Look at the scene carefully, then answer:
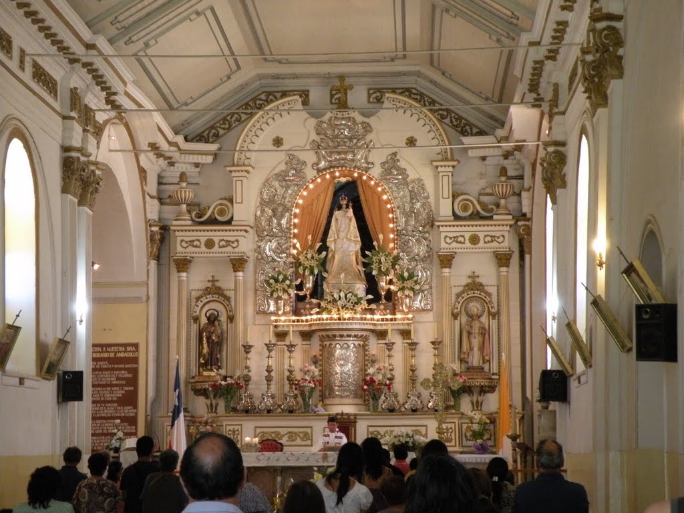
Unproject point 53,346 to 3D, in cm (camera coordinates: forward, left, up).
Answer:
(1559, 370, -115)

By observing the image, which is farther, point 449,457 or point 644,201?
point 644,201

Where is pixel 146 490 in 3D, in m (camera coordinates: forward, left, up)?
(8.66, 1.39, -1.67)

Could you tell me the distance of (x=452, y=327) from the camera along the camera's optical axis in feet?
72.3

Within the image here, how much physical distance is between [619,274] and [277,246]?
436 inches

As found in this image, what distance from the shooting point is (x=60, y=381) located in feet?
53.1

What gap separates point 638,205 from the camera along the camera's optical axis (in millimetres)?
11633

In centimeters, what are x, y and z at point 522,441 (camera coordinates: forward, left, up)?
(2094, -312, -320)

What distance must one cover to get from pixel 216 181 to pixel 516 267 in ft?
19.2

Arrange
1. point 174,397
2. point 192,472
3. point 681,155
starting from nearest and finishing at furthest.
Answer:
point 192,472
point 681,155
point 174,397

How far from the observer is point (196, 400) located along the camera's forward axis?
2208cm

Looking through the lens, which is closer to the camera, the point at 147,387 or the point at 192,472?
the point at 192,472

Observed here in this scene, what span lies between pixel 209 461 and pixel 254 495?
12.4 ft

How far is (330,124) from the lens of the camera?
74.9 feet

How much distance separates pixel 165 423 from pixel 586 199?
9.44 metres

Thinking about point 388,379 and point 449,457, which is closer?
point 449,457

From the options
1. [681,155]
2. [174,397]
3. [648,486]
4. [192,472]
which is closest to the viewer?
[192,472]

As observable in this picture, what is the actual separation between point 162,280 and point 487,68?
279 inches

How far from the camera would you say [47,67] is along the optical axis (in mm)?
15969

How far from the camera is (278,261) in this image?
74.2 ft

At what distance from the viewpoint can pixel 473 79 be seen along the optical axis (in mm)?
21812

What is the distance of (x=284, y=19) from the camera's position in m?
20.5

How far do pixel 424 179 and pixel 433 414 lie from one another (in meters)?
4.55
